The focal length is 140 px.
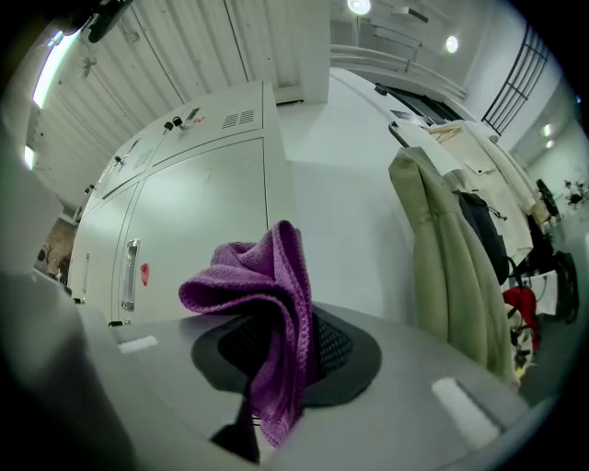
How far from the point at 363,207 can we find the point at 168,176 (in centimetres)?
73.2

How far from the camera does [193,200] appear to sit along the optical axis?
16.7 cm

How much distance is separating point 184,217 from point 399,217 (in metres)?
0.828

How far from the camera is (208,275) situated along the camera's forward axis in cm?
8.4

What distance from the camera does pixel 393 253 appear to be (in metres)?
0.549

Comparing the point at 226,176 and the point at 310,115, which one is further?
the point at 310,115

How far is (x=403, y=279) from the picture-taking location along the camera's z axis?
50.5 cm

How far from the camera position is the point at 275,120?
22.3 centimetres

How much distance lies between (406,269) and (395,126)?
0.748m

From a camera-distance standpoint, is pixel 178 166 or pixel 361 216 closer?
pixel 178 166

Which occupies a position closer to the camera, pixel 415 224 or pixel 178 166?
pixel 178 166

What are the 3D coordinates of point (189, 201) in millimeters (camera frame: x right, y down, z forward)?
(-144, -43, 167)

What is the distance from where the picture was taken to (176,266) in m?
0.135

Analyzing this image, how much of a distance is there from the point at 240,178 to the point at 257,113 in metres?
0.197

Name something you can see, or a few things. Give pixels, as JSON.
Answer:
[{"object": "cloth", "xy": [267, 304]}]

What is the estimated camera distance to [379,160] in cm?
74.9

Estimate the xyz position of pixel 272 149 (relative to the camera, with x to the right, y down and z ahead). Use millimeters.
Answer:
(-29, -125, 190)

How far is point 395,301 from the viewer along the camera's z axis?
479 millimetres
